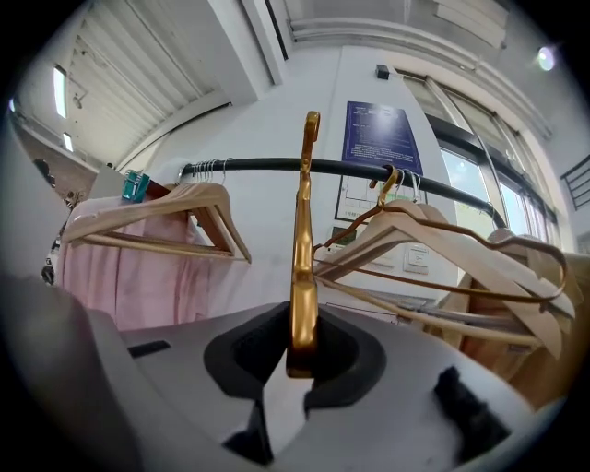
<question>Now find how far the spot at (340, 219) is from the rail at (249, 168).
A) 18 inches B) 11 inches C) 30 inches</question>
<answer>B</answer>
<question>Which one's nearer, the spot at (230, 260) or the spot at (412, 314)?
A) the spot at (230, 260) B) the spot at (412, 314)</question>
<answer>B</answer>
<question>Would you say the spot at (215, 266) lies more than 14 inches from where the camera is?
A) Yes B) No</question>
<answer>A</answer>
